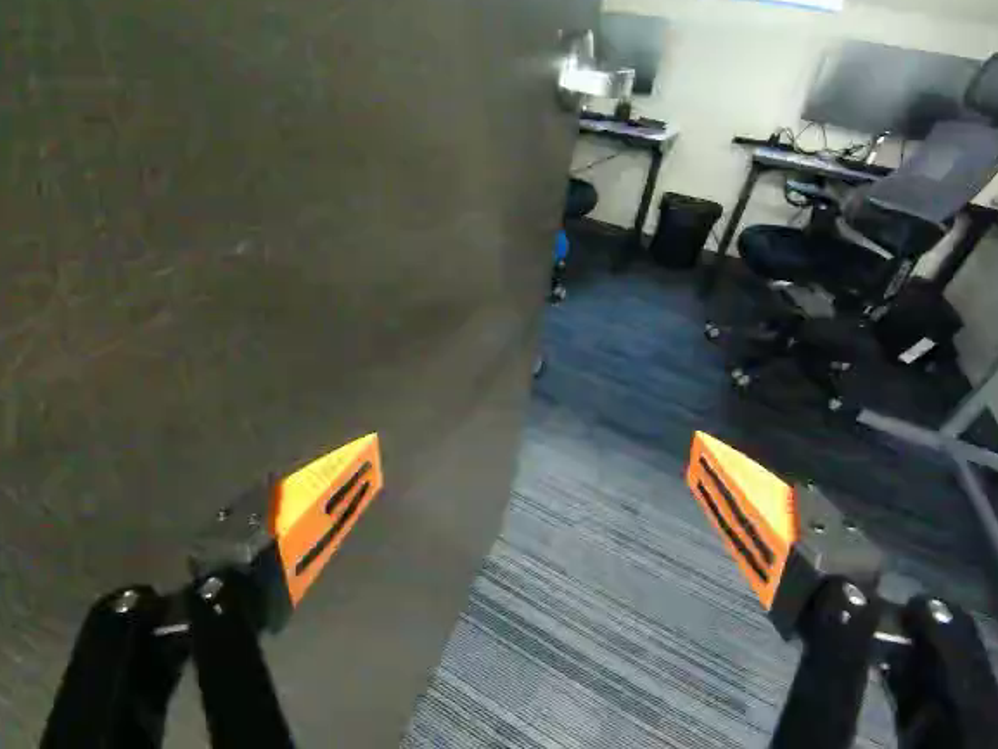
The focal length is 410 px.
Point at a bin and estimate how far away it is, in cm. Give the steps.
Position in the image: (685, 230)
Opposite edges: (656, 226), (706, 238)
Apparent size = sqrt((706 - 656)**2 + (238 - 226)**2) = 51 px
Physical size ~ 32.8 cm
Distance = focal length * physical size / apparent size = 410 * 32.8 / 51 = 263.7 cm
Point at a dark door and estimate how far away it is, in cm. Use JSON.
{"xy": [251, 267], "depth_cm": 17.4}
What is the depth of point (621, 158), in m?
2.791
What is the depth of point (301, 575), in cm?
12.9
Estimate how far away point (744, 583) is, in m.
1.028
